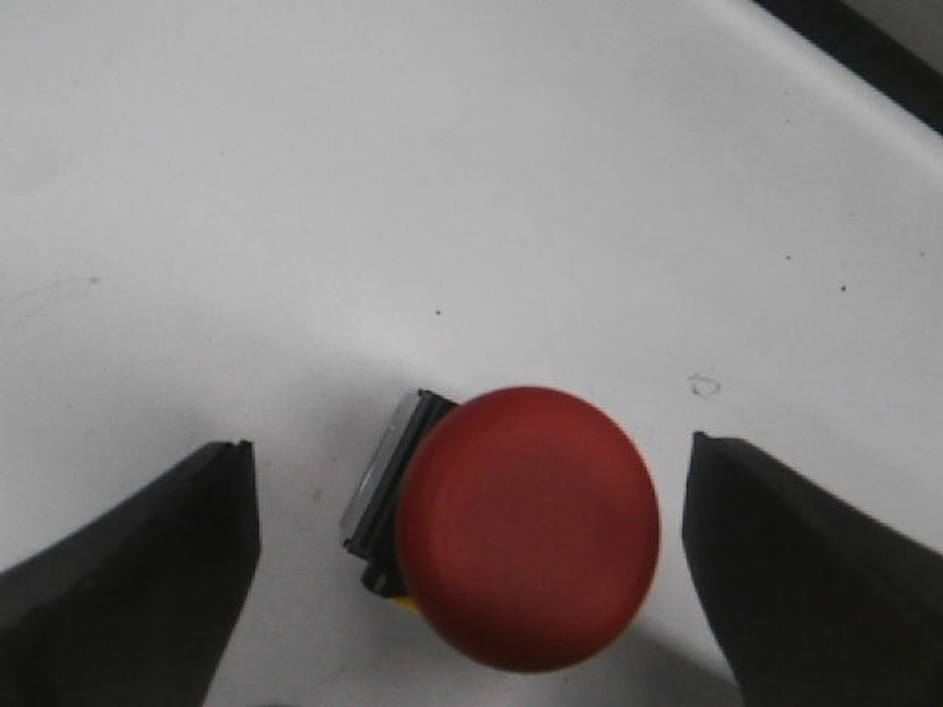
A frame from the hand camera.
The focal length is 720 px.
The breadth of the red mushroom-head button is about 1.5 inches.
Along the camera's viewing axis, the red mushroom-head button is 4.0 inches out.
